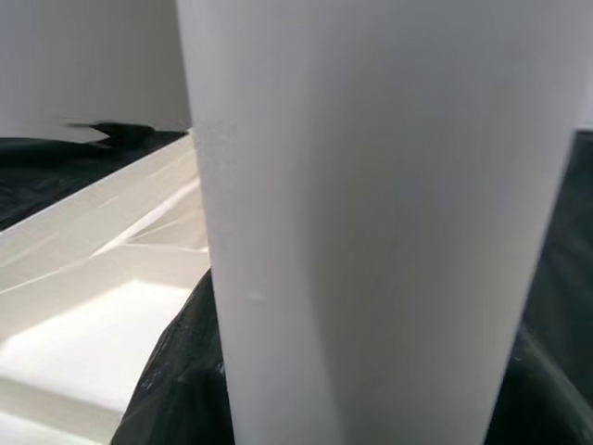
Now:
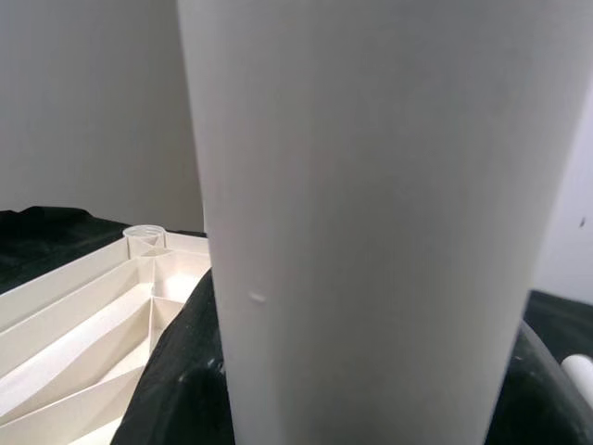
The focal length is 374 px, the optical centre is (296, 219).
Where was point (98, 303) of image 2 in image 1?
[179, 184]
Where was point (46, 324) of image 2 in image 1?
[146, 198]
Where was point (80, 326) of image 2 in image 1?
[170, 198]
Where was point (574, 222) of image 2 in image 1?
out of view
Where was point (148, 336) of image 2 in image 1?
hidden
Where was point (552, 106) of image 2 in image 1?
out of view
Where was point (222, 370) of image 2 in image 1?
on the gripper
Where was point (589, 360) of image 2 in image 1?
out of view
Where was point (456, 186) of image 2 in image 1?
out of view
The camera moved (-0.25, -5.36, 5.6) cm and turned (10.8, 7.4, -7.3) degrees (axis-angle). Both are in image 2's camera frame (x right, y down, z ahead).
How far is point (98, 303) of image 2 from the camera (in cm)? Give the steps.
Match in image 1: (179, 184)
Lens distortion: small
Corrected for the turn = (179, 184) rotated by (-10.8, -7.4, 7.3) degrees = (125, 236)
Parallax in y = 236 - 303 = -67 px
Pixels from centre = 236 - 219 = 17 px
Depth = (focal length * move down - pixels from centre * move ahead) / parallax = (374 * (-5.36) - 17 * 5.6) / (-67) = (-2004.64 - 95.2) / (-67) = -2099.84 / (-67) = 31.3 cm
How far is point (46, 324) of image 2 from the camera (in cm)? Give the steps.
Match in image 1: (146, 198)
Lens distortion: small
Corrected for the turn = (146, 198) rotated by (-10.8, -7.4, 7.3) degrees = (86, 246)
Parallax in y = 246 - 324 = -78 px
Pixels from centre = 246 - 219 = 27 px
Depth = (focal length * move down - pixels from centre * move ahead) / parallax = (374 * (-5.36) - 27 * 5.6) / (-78) = (-2004.64 - 151.2) / (-78) = -2155.84 / (-78) = 27.6 cm
